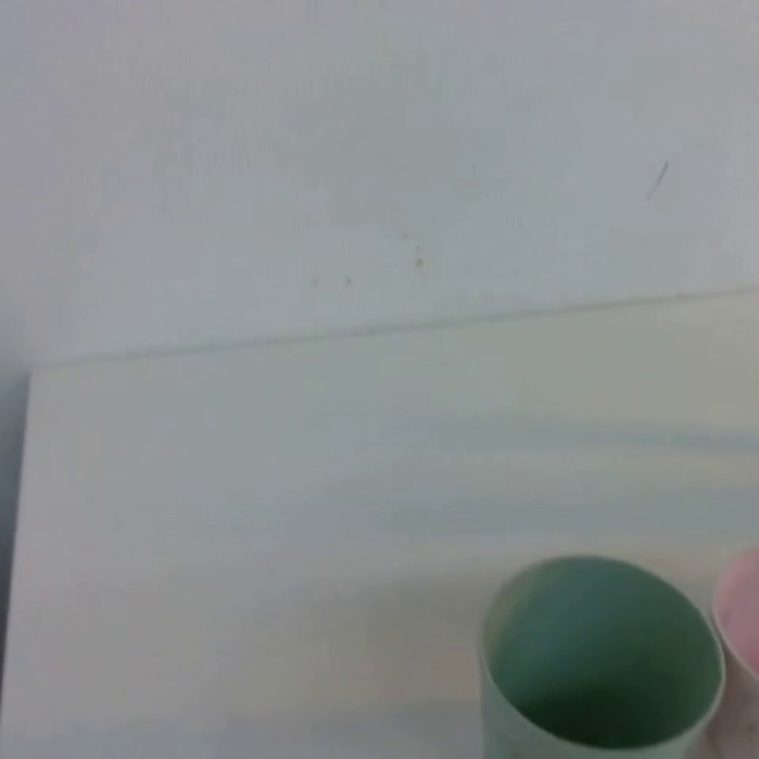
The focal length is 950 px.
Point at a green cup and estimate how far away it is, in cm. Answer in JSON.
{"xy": [601, 663], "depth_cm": 35.2}
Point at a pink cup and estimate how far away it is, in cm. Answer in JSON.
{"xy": [745, 589], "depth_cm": 34.4}
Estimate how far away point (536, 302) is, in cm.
59.8
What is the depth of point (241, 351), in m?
0.563
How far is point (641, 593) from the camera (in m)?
0.335
